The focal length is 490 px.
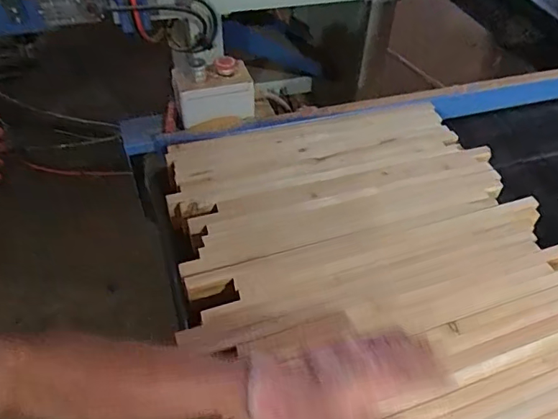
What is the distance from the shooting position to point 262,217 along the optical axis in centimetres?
71.3

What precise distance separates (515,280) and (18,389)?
585 millimetres

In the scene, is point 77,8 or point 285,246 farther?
point 77,8

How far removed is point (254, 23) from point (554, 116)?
125.0 cm

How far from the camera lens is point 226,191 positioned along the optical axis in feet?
2.463

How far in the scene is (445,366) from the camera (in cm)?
56.2

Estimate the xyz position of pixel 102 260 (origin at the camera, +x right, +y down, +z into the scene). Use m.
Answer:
(-0.709, 0.207, 2.010)

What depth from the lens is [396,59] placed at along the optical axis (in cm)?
207.7

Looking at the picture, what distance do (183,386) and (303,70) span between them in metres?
1.827

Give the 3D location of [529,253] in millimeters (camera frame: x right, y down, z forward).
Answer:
(361, 64, 678)

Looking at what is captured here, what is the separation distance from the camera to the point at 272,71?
207.8 cm

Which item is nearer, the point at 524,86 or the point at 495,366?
the point at 495,366

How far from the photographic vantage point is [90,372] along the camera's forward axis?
427 millimetres

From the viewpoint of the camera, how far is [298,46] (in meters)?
2.004

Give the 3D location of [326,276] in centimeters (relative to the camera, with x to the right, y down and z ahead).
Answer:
(6.4, 9.0, 64.8)

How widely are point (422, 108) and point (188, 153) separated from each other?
17.42 inches

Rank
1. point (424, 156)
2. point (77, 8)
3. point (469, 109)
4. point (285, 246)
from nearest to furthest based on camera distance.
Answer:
point (285, 246), point (424, 156), point (469, 109), point (77, 8)

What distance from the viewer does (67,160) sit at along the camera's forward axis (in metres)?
2.188

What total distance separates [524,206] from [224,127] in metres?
0.509

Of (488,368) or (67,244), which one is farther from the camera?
(67,244)

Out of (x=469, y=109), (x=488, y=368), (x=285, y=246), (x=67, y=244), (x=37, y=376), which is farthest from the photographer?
(x=67, y=244)

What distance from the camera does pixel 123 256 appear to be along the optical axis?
2.008 metres

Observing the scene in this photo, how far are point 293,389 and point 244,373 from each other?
0.048 metres
